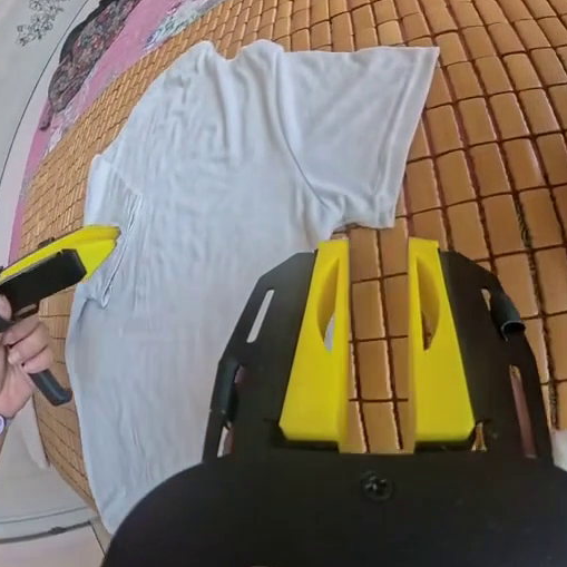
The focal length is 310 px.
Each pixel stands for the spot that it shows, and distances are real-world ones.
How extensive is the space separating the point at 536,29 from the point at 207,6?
20.44 inches

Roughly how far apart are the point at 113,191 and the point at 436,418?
48.2cm

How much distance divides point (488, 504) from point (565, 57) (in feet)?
0.88

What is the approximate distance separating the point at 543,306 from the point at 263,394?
0.510ft

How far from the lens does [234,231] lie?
0.27m

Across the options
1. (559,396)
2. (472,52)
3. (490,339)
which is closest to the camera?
(490,339)

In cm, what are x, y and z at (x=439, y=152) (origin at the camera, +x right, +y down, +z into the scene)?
(9.9, -8.6, 17.3)

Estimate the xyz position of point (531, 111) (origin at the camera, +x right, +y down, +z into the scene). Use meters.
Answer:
(0.155, -0.111, 0.136)

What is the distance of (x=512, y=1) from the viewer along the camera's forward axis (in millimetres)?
139

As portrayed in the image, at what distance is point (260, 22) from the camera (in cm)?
30.4

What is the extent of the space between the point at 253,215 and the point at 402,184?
0.410 ft

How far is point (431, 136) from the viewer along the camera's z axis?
0.18m

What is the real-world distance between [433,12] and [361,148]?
0.493 ft

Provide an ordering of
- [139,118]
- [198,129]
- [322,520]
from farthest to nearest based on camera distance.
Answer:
1. [139,118]
2. [198,129]
3. [322,520]

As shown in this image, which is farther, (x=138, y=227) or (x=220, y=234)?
(x=138, y=227)

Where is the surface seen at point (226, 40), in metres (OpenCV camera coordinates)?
(-0.096, -0.306, 0.336)

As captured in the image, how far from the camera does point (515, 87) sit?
5.64 inches

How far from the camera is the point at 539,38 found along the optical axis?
129 mm

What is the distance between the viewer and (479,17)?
157mm

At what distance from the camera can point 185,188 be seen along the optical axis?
31.6 centimetres

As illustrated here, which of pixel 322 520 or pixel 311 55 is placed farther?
pixel 311 55

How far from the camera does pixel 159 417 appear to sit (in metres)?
0.30

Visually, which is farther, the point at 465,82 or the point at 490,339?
the point at 465,82
